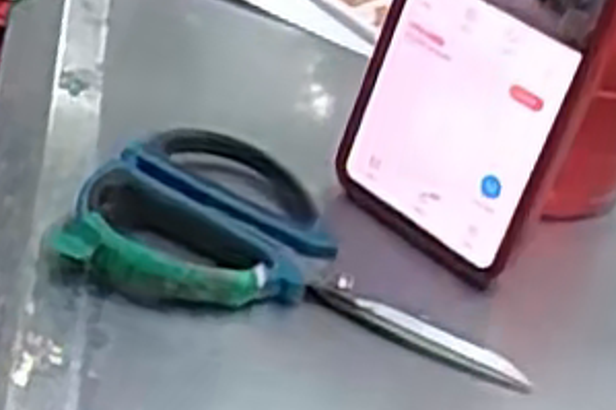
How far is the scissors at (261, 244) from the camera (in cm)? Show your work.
Opposite edges: (56, 252), (512, 363)
True size across the line of sight: about 16.6 cm
Size in the image = sqrt((512 - 56)^2 + (363 - 252)^2) = 469 px
Focal length: about 1280 px
Depth = focal length * true size / size in the image = 1280 * 16.6 / 469 = 45.3 cm
